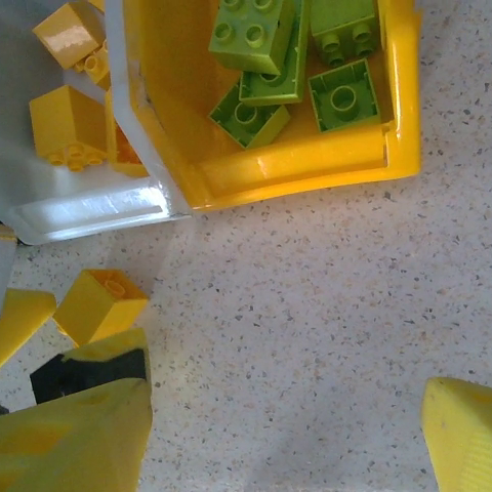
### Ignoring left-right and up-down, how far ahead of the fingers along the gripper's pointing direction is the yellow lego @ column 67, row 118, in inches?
7.3 inches or so.

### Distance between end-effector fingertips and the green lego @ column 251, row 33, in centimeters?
My estimate: 16.1 centimeters.

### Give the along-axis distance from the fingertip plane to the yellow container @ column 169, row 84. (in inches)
I'd say 5.5 inches.

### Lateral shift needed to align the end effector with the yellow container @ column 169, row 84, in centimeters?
Looks like 5.5 centimeters left.

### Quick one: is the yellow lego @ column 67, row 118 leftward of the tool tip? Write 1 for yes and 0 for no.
1

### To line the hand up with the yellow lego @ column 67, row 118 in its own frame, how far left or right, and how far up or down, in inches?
You'd move 5.2 inches left and 1.4 inches up.

